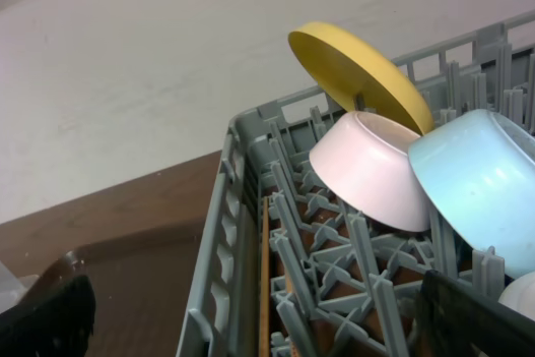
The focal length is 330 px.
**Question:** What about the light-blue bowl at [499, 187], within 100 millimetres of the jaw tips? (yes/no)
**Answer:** No.

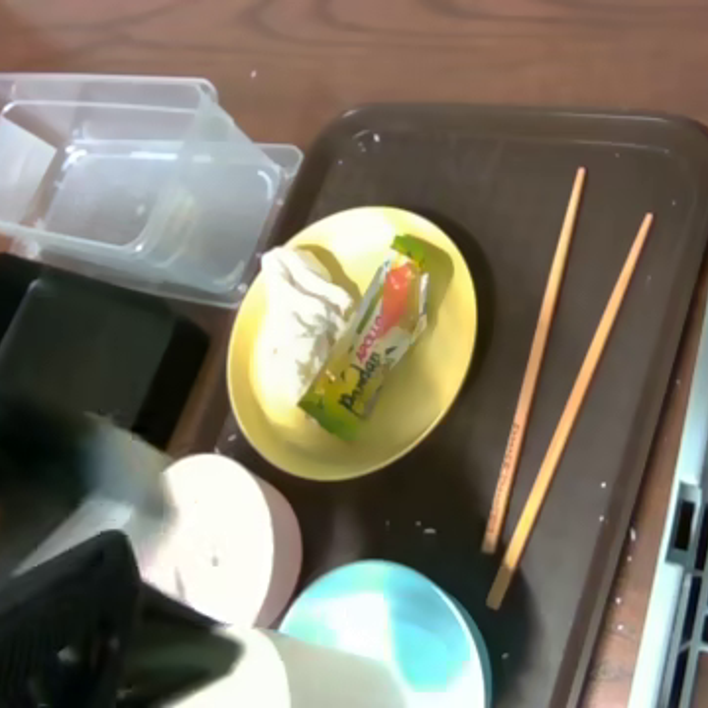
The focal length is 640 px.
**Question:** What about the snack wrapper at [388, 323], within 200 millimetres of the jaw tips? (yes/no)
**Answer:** No.

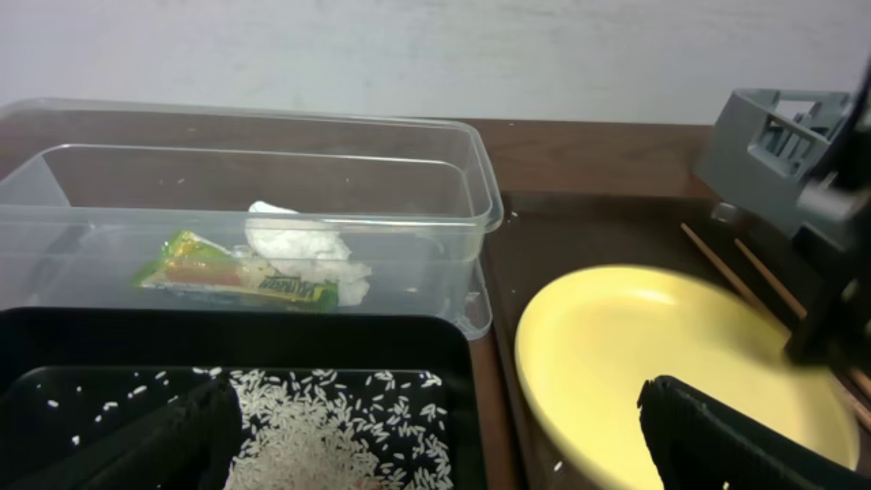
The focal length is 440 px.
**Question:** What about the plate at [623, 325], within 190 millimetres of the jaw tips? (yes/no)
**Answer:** No.

